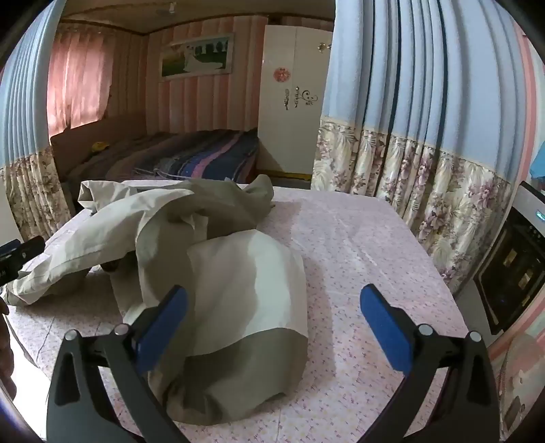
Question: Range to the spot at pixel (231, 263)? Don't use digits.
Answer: twenty-nine centimetres

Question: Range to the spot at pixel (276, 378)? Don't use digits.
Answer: sixteen centimetres

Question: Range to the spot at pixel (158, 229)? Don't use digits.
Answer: twenty centimetres

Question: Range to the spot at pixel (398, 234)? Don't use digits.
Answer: forty-seven centimetres

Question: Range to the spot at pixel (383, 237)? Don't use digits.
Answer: forty-six centimetres

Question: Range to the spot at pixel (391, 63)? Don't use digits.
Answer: forty-three centimetres

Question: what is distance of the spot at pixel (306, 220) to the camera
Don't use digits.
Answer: fifty centimetres

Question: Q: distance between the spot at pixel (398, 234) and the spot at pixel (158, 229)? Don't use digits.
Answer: fifty-two centimetres

